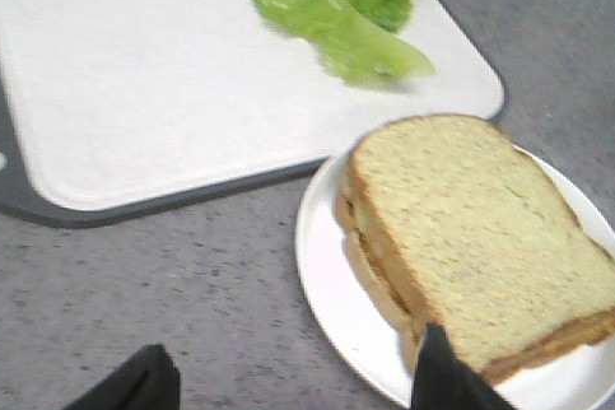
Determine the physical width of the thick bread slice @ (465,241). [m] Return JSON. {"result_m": 0.142}
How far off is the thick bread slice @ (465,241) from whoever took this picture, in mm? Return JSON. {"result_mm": 299}
